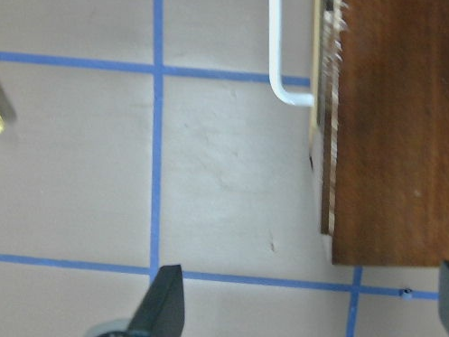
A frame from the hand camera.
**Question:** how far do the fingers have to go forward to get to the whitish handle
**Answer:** 0.163 meters.

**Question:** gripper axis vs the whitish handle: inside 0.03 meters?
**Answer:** No.

